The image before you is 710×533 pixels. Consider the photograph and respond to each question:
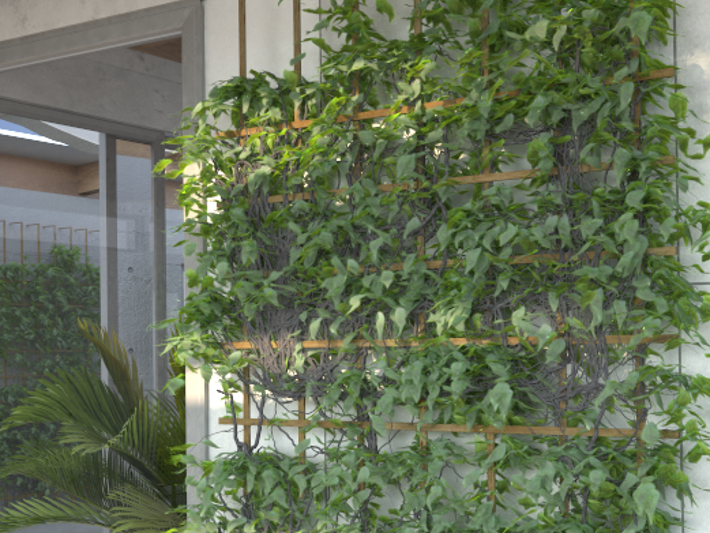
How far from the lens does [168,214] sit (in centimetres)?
395

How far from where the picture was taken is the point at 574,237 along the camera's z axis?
2.92 meters

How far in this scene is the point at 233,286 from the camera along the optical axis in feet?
11.3

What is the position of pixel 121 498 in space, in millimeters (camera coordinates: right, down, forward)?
(-783, 778, 4011)

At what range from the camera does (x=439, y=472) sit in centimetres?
334

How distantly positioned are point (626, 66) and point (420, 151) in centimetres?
59

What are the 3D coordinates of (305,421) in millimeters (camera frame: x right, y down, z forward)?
(-132, 417, 3220)

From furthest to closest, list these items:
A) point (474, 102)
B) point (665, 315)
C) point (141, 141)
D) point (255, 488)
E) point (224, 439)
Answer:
point (141, 141) > point (224, 439) > point (255, 488) > point (474, 102) > point (665, 315)

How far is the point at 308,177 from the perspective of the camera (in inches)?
143

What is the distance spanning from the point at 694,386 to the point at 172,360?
176 centimetres

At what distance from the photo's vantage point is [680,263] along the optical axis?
2878mm

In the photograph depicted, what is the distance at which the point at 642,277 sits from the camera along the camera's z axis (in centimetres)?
291

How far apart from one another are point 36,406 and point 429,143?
1.87m

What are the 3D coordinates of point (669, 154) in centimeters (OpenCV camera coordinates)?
(74, -26, 288)

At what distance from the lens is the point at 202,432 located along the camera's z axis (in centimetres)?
378

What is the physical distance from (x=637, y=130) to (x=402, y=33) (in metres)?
0.87

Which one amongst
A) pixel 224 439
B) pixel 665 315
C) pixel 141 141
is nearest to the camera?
pixel 665 315

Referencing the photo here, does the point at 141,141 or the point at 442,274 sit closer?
the point at 442,274

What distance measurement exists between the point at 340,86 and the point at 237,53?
41 centimetres

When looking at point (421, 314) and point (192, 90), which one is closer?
point (421, 314)

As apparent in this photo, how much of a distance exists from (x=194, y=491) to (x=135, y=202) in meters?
0.98

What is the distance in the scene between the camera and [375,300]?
3.31 meters
